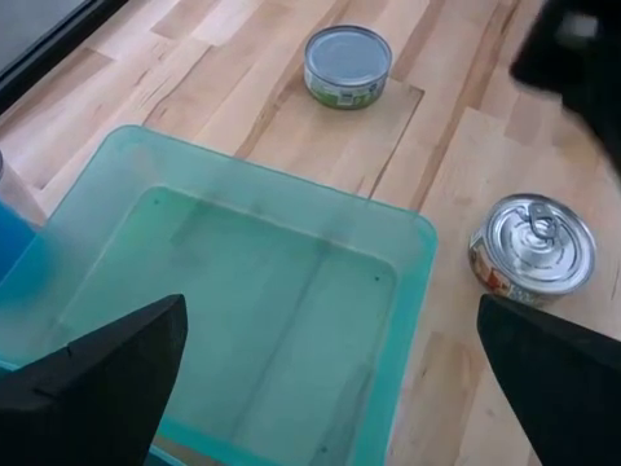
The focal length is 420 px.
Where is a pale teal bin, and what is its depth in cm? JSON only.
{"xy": [295, 259], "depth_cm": 34.5}
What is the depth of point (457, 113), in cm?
41.9
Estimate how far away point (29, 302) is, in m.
0.296
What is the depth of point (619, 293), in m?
0.335
